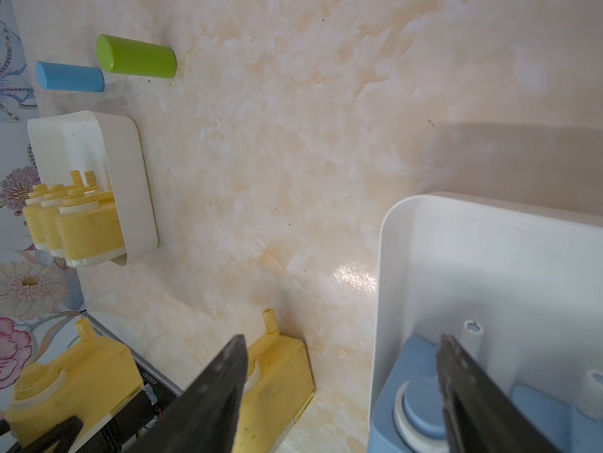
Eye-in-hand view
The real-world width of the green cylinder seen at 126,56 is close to 0.030 m.
